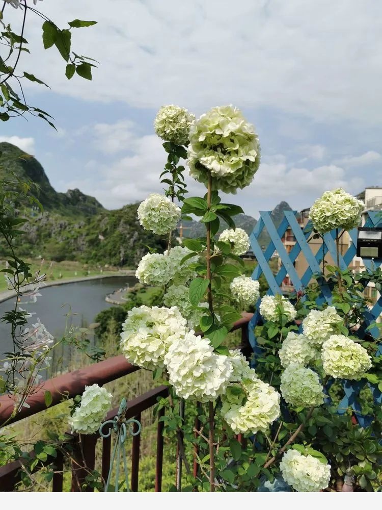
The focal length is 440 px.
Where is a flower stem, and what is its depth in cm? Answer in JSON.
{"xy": [211, 312], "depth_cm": 86.6}
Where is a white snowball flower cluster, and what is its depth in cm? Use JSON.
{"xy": [223, 149], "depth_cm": 76.4}
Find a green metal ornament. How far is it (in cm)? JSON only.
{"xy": [119, 441], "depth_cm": 85.2}
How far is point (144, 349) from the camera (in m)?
0.896
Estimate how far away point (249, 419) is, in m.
0.852
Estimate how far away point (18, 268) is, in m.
1.015
